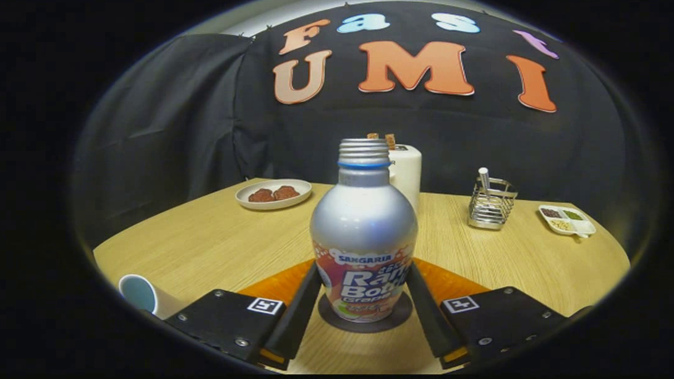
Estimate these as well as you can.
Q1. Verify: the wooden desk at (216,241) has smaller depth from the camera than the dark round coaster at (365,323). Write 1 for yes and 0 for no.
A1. 0

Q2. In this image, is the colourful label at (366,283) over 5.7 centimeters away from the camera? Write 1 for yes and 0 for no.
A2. 1

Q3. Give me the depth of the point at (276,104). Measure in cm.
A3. Roughly 80.3 centimeters from the viewpoint.

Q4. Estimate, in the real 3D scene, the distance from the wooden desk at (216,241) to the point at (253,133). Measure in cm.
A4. Roughly 71.2 centimeters in a straight line.

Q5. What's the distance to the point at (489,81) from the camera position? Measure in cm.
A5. Depth: 41.0 centimeters.

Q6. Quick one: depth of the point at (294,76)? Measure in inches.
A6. Looks like 28.4 inches.

